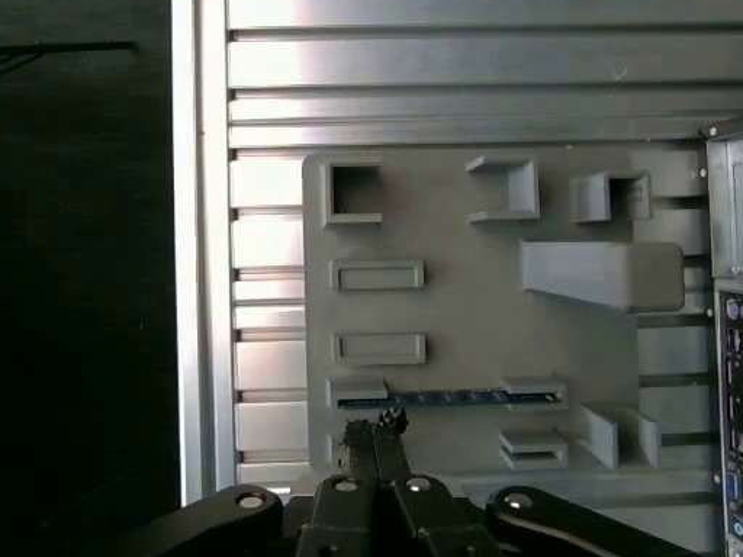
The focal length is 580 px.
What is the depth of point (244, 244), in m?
0.381
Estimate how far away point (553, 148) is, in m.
0.386
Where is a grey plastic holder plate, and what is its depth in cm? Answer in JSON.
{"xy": [489, 329], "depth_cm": 37.5}
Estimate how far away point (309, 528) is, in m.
0.092
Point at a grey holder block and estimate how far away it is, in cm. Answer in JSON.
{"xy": [631, 277], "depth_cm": 23.8}
